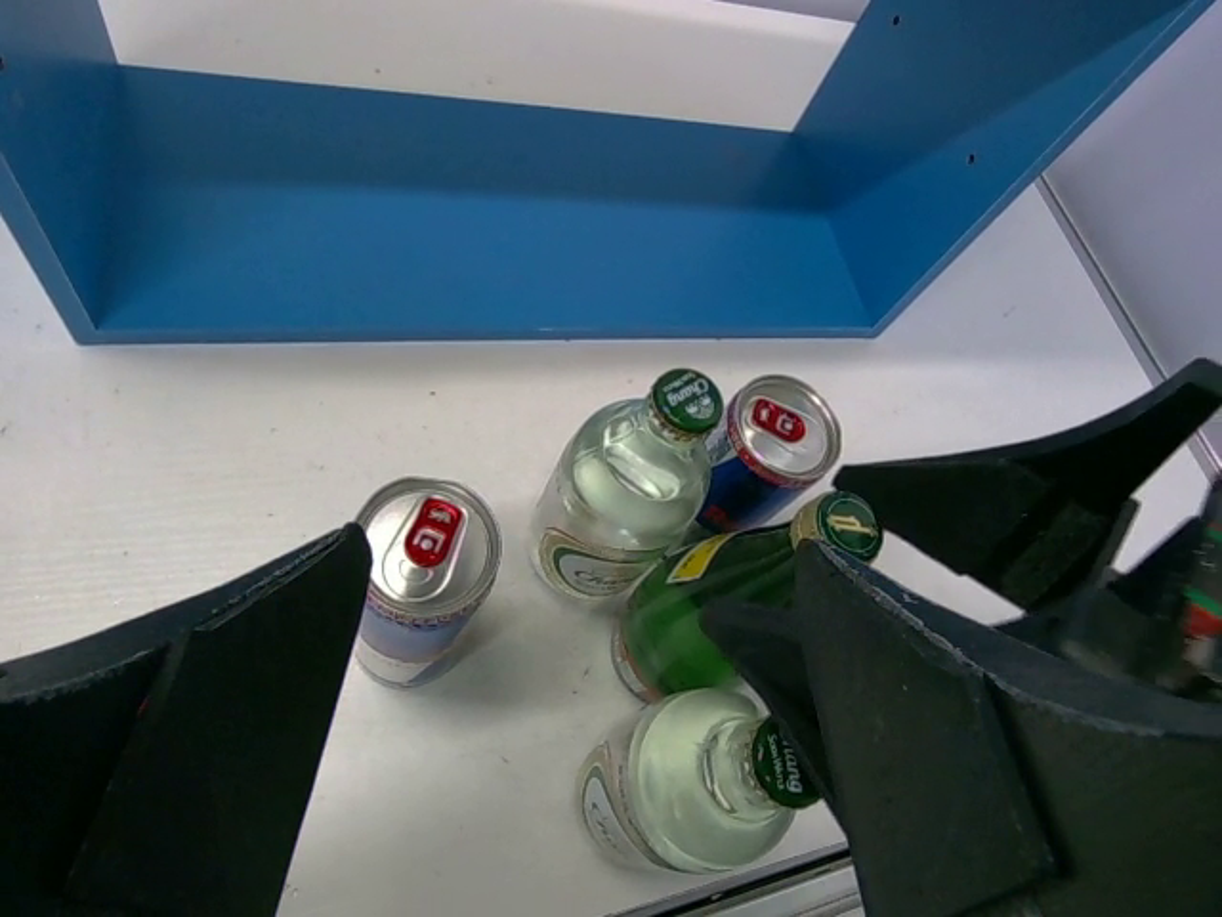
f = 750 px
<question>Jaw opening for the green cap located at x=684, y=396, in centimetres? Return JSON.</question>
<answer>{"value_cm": 2.6}</answer>
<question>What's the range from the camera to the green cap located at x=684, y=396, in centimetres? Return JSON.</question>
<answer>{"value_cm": 27.0}</answer>
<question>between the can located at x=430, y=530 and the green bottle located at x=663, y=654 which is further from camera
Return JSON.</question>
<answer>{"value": "green bottle"}</answer>
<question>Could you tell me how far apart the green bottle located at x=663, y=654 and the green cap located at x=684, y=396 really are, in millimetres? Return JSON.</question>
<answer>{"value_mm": 124}</answer>
